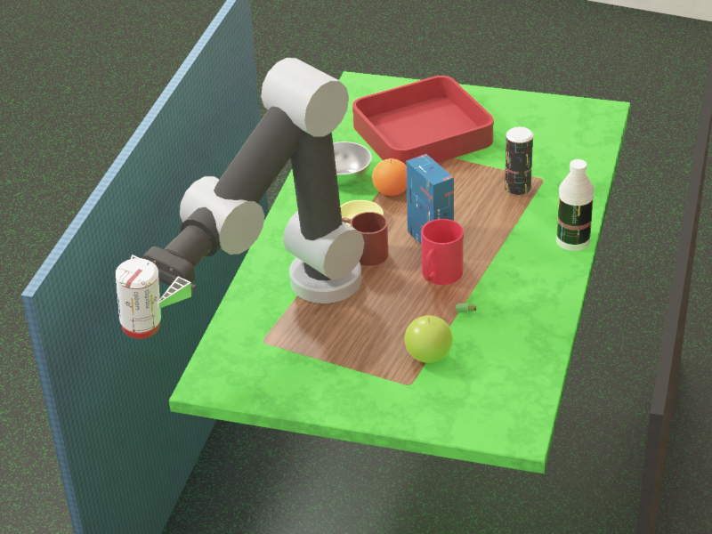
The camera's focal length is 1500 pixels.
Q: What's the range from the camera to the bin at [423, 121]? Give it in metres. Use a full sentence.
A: The bin at [423, 121] has a depth from the camera of 3.2 m.
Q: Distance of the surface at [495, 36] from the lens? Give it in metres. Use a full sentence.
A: Looking through the camera, the surface at [495, 36] is about 4.9 m away.
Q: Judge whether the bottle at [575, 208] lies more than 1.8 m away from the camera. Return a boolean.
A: true
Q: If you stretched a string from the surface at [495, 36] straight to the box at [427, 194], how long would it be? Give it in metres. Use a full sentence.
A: The actual distance between the surface at [495, 36] and the box at [427, 194] is close to 2.3 m.
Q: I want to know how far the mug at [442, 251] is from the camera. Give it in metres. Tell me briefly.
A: The camera depth at the mug at [442, 251] is 2.7 m.
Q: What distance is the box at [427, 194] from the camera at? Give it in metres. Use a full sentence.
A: The z-distance from the camera to the box at [427, 194] is 2.8 m.
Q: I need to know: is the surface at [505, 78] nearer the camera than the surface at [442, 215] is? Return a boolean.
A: false
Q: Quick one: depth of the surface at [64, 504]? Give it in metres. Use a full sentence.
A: The surface at [64, 504] has a depth from the camera of 3.4 m.
